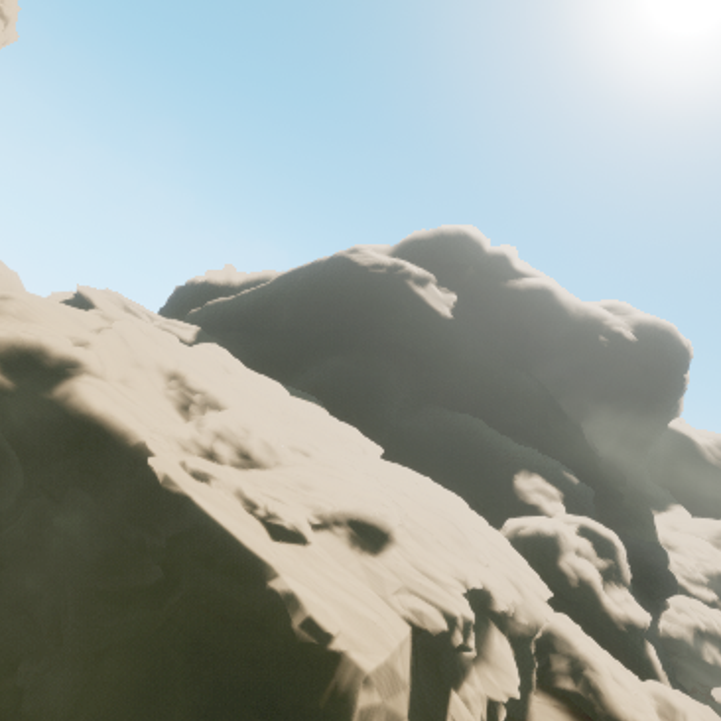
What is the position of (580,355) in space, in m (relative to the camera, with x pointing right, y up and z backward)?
(21.73, 1.05, -65.57)

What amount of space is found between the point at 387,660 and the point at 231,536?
17.0ft

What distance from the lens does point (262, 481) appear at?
2266 centimetres

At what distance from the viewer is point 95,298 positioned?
58.7 meters

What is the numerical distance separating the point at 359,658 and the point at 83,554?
8243 millimetres

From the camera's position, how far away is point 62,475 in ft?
66.9

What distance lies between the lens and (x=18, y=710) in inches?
656

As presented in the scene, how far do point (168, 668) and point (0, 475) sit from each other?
979 cm

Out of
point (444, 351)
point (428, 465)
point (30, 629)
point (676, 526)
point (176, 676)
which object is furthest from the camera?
point (676, 526)

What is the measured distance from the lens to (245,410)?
26.5 meters

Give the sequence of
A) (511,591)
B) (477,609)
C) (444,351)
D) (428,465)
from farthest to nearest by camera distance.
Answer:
1. (444,351)
2. (428,465)
3. (511,591)
4. (477,609)

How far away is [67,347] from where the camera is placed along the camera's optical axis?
23225mm

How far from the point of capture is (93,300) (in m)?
58.6

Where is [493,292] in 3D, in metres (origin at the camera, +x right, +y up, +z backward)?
(14.33, 7.90, -69.88)

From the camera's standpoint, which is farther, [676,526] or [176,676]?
[676,526]

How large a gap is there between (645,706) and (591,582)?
8629 mm

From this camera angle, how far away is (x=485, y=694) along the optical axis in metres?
22.7

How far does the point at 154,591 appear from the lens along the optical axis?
18.4 meters

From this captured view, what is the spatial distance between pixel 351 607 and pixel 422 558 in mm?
5360

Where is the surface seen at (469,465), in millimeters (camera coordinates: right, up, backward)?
(8122, -7572, -50727)

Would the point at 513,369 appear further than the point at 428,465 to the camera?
Yes

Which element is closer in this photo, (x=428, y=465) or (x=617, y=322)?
(x=428, y=465)

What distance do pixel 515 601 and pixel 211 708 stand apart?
15.8 metres
